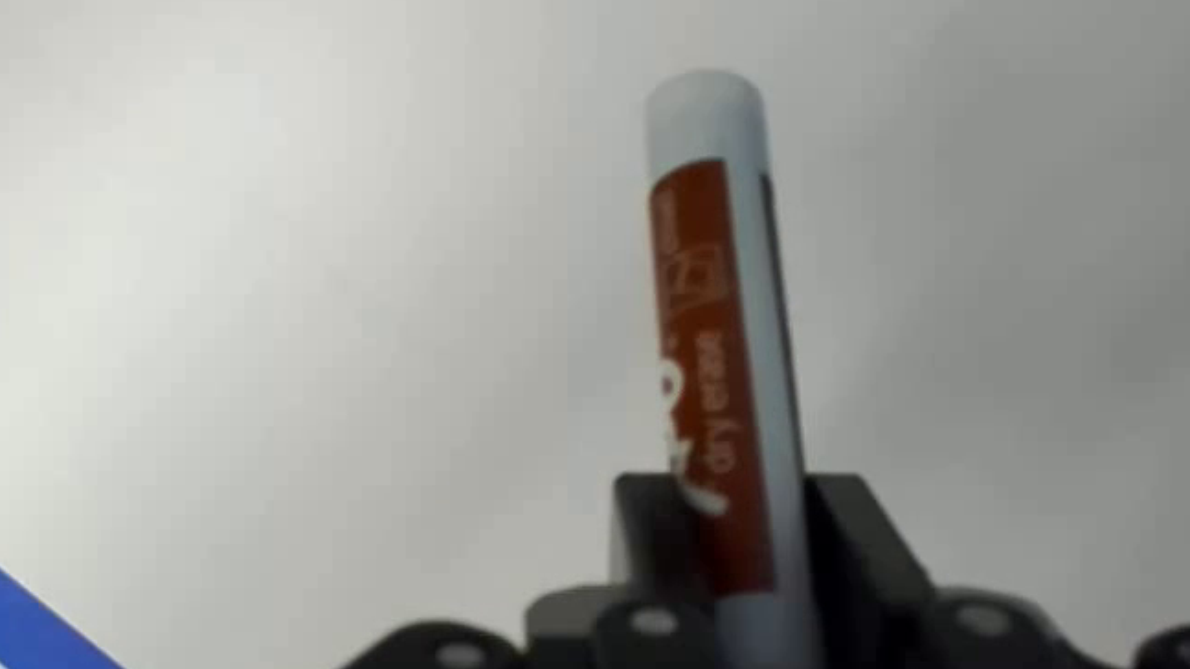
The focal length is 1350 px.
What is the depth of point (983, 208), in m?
0.333
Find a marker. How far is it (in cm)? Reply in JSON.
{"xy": [728, 390], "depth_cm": 16.3}
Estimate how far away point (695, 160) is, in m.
0.177
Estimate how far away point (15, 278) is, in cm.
36.2
